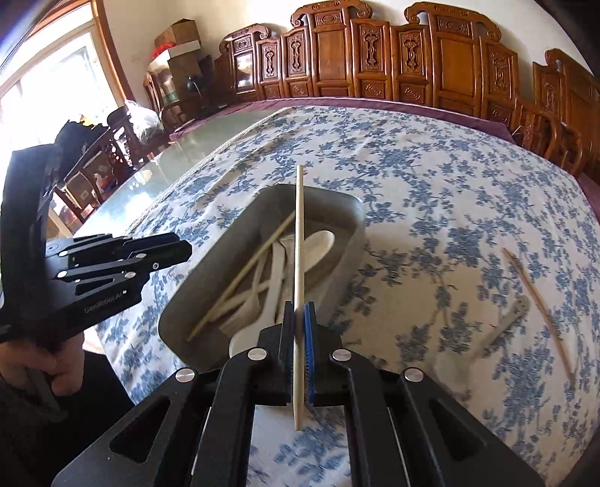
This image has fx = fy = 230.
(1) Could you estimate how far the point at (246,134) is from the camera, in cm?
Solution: 55.1 centimetres
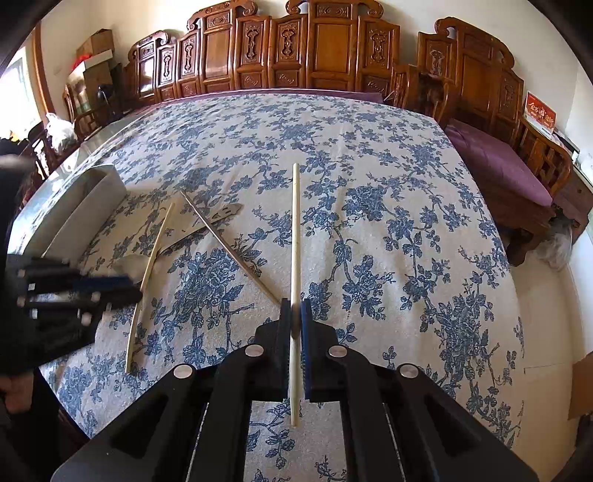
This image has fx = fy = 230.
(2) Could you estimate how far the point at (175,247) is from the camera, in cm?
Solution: 21.1 centimetres
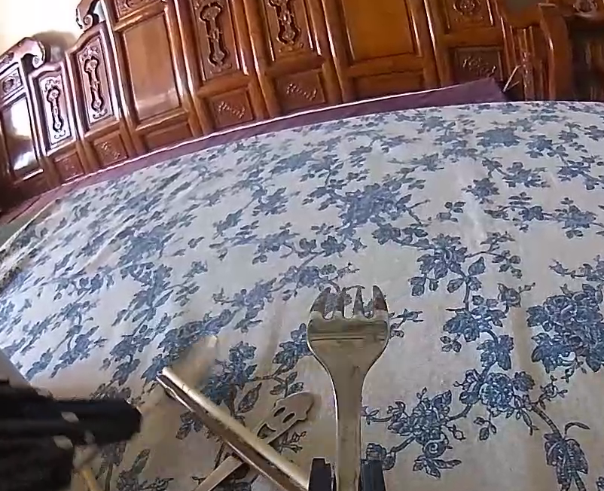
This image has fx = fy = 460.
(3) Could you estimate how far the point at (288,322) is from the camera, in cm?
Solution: 27.6 centimetres
